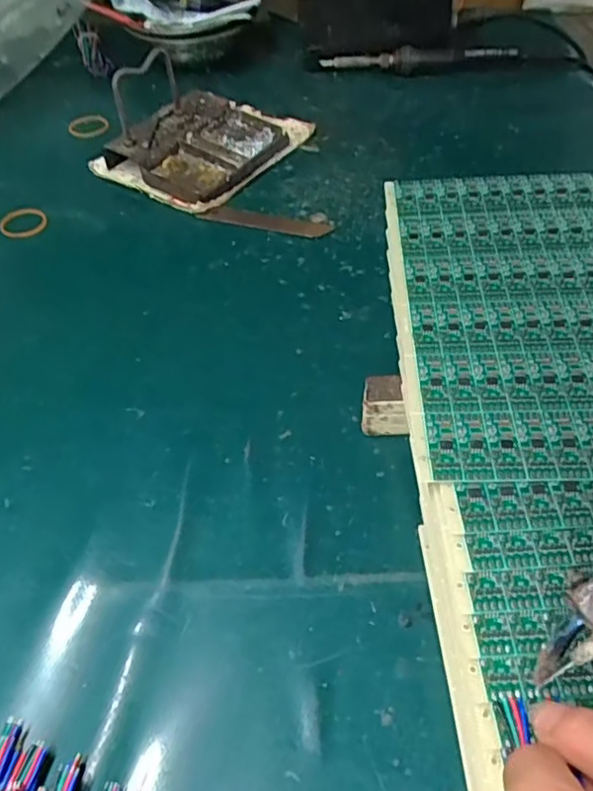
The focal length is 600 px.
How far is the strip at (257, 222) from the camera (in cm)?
42.5
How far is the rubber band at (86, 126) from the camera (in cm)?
52.2
